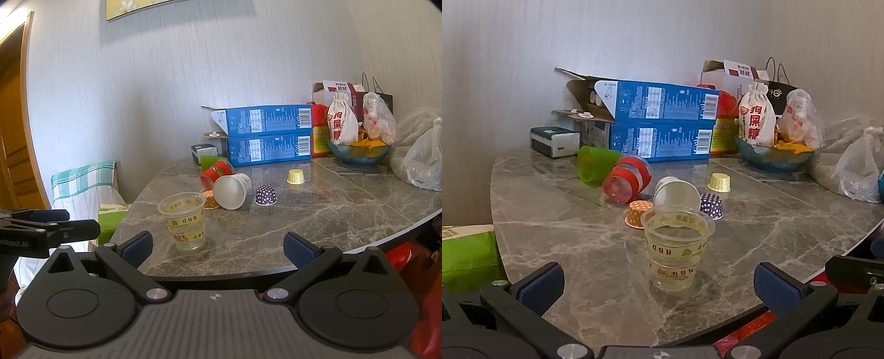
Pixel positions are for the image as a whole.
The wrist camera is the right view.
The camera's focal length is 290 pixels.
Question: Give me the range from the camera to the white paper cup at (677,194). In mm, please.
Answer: about 429 mm

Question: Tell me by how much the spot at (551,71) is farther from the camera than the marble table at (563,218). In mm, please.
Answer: about 356 mm

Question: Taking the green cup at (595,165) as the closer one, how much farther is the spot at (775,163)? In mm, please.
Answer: about 192 mm

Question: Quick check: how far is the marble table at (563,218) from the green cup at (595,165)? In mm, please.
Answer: about 156 mm

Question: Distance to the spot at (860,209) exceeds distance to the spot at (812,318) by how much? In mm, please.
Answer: about 518 mm

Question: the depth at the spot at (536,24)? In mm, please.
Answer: about 711 mm

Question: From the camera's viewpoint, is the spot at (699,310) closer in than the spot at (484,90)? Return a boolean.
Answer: true

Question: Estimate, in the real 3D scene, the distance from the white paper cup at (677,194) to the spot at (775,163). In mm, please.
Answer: about 434 mm

